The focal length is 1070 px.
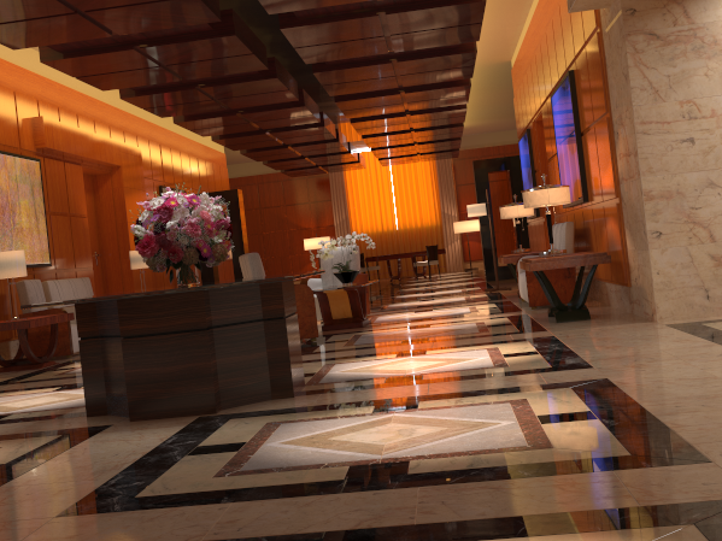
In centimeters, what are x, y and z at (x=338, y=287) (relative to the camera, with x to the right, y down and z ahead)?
(-26, 19, 1193)

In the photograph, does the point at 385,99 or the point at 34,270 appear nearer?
the point at 34,270

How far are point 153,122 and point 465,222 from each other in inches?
543

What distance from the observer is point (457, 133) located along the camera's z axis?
935 inches

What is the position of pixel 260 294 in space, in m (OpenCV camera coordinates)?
(-0.61, 0.15, 6.51)

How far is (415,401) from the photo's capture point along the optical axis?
5.79 meters

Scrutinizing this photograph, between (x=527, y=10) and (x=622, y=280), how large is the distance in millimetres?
7038

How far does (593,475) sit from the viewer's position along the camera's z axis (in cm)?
363

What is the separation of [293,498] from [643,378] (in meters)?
2.67

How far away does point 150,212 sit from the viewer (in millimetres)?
6668

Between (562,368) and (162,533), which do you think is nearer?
(162,533)

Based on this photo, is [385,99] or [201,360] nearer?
[201,360]

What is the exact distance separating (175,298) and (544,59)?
31.2 feet

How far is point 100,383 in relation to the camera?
6.60m

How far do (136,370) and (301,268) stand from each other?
91.2ft

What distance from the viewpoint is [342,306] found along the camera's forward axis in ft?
40.1

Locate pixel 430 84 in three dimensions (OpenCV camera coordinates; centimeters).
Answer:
(110, -292, 1682)

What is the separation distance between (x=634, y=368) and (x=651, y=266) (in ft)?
9.44

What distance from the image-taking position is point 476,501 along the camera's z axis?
11.2 ft

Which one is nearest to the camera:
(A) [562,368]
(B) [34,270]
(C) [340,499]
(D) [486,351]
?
(C) [340,499]

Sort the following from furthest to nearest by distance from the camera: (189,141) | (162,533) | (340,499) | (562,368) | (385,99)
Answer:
(189,141) → (385,99) → (562,368) → (340,499) → (162,533)

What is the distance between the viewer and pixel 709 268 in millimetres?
8891

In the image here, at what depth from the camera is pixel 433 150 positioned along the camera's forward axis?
2719 centimetres
